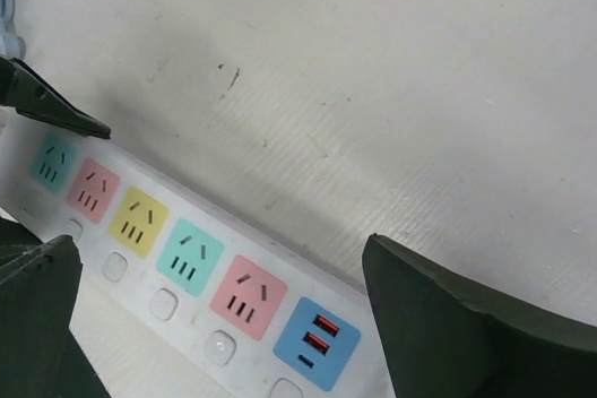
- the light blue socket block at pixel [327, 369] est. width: 33 mm.
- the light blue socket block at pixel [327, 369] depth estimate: 232 mm.
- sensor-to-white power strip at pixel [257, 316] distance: 252 mm.
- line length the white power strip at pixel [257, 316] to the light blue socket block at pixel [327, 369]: 43 mm.
